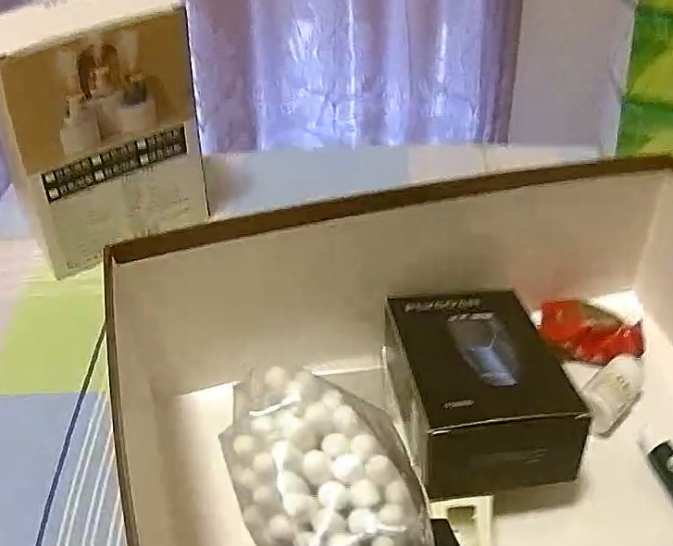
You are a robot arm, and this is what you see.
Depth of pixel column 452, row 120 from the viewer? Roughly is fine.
approximately 1.49 m
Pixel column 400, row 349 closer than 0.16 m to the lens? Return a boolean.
false
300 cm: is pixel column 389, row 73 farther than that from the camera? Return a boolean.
false
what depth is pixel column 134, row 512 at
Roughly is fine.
approximately 0.22 m
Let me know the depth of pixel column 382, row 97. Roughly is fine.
approximately 1.48 m
